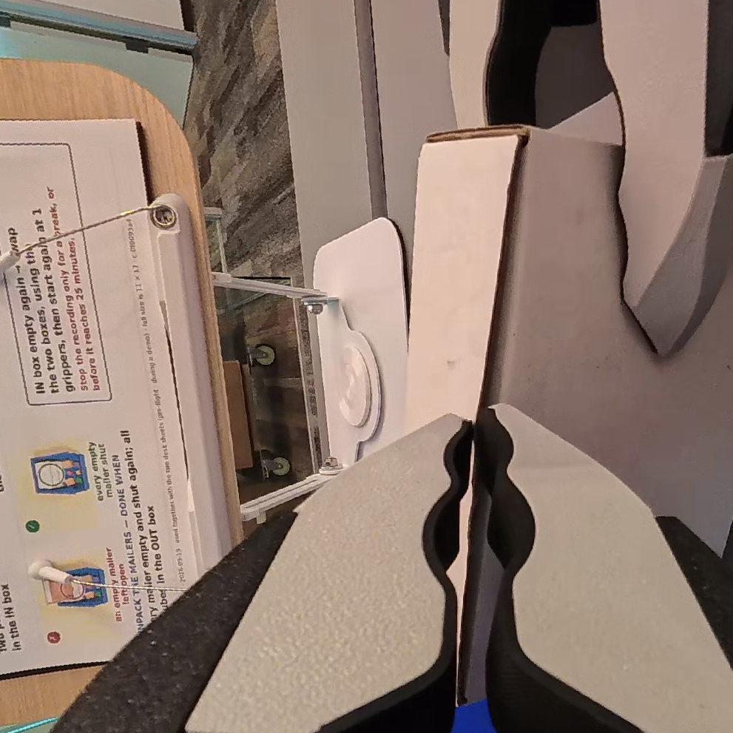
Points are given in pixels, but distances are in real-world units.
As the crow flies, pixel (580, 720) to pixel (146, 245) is thirty-three centimetres.
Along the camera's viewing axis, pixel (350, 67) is forty-six centimetres out.
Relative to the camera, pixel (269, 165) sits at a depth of three hundred nine centimetres.
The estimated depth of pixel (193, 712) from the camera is seven centimetres.
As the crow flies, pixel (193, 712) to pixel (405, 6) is forty centimetres.
